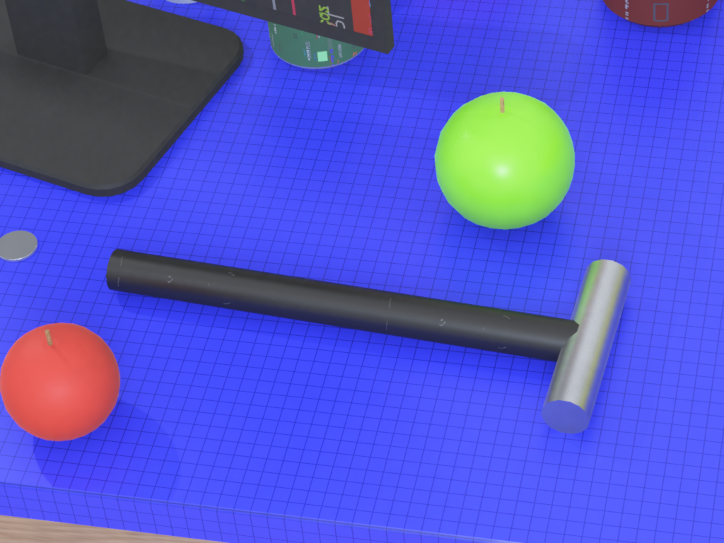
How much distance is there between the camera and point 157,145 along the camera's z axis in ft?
4.554

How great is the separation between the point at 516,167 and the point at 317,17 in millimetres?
145

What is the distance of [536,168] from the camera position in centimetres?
127.3

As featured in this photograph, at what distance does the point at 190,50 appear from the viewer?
4.767 feet

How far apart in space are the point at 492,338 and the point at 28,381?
257 mm

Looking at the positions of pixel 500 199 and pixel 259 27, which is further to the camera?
pixel 259 27

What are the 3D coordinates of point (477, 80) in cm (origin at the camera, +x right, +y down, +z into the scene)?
(7.4, -12.2, 142.3)

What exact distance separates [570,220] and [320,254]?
151 mm

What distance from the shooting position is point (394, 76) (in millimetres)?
1433

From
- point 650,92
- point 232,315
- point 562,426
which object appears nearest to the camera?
point 562,426

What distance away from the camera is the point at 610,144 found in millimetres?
1370

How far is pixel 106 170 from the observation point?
137.5 cm

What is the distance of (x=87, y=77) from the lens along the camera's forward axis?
1442 mm

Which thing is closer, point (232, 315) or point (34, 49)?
point (232, 315)

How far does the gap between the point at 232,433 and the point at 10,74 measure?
35.1cm

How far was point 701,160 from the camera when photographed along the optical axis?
1353 mm

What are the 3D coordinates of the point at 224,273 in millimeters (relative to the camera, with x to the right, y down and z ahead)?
(-79, 1, 1279)

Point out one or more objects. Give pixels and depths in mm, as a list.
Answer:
- hammer (411,317): 1247 mm
